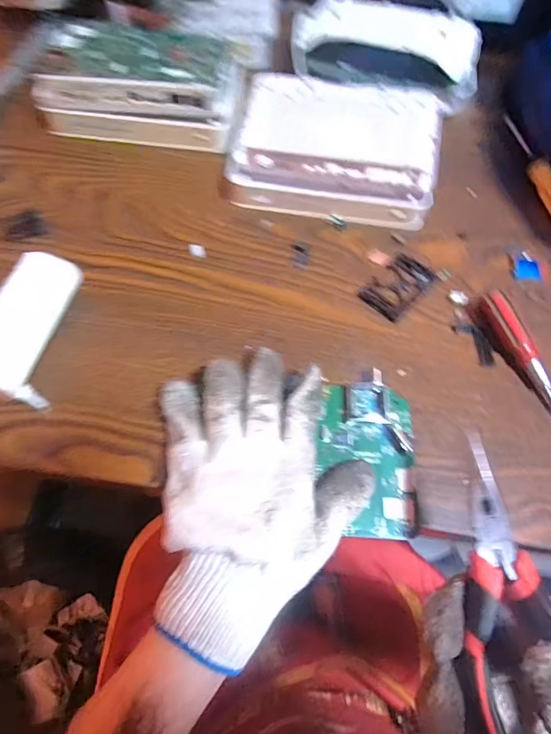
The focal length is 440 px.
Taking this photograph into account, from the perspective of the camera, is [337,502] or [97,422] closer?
[337,502]

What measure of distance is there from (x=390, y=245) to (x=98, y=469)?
30.0 centimetres

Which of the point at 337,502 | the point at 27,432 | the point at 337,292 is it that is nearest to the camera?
the point at 337,502

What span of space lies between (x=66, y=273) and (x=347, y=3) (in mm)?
418

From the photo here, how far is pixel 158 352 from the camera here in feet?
1.126

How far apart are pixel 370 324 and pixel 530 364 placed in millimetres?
124

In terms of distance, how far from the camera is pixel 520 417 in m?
0.334

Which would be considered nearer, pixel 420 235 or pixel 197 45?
pixel 420 235

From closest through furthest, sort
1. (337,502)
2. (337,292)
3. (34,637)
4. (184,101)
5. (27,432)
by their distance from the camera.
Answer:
1. (337,502)
2. (27,432)
3. (337,292)
4. (184,101)
5. (34,637)

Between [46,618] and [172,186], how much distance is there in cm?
66.8

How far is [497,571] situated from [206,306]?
0.268m

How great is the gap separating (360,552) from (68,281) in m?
0.377

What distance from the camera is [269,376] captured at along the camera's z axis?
1.017ft

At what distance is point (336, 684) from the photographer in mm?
364

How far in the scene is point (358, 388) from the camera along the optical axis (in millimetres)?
327

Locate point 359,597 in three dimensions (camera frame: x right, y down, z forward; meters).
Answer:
(0.078, 0.214, 0.410)

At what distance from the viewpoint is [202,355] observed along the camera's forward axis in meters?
0.347

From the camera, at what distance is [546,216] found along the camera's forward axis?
16.37 inches

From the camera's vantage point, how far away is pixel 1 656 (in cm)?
66.0

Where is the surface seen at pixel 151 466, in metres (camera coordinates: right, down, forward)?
(-0.085, 0.068, 0.303)

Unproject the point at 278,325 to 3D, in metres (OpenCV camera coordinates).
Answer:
(0.002, -0.034, 0.358)

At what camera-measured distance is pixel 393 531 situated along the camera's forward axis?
0.954 ft
